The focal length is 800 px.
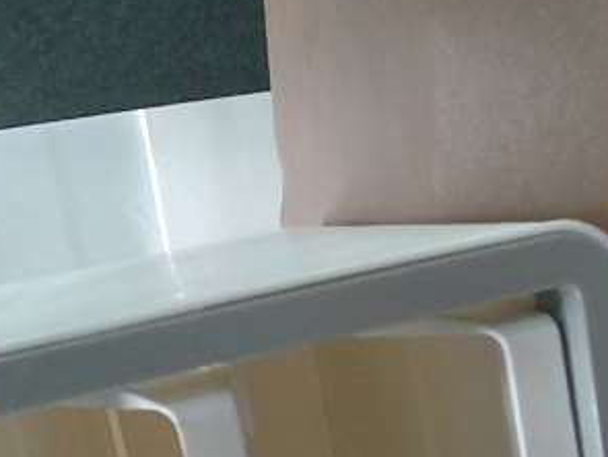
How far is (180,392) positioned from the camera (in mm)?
145

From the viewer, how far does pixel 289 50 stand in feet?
1.65

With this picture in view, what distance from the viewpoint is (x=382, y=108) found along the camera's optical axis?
1.088ft

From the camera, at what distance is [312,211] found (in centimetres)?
51.5

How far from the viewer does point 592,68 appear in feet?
0.58

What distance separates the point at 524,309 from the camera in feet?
0.54

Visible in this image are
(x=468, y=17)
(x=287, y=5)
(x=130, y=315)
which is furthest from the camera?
(x=287, y=5)

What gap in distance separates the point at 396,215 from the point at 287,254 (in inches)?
4.78

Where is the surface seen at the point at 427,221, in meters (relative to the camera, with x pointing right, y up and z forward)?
(0.046, 0.002, 0.298)

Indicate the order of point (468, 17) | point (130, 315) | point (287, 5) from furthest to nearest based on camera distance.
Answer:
point (287, 5) → point (468, 17) → point (130, 315)

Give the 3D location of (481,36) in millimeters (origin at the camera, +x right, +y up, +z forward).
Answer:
(50, 54, 231)

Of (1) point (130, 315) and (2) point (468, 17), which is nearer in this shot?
(1) point (130, 315)

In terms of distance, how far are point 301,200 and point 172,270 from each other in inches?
11.22

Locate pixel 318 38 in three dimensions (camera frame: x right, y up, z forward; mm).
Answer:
(7, 97, 423)

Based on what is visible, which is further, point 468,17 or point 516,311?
point 468,17

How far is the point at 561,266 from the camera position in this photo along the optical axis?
0.517 ft

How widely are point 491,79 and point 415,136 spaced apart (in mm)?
71

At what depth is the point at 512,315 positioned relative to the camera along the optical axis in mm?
164

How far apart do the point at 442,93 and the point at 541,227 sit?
11.4 centimetres

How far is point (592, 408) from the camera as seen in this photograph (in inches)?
6.27

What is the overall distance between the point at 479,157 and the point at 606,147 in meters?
0.07

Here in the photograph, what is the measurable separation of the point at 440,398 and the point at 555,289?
0.228 ft

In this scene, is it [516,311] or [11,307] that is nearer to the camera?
[516,311]
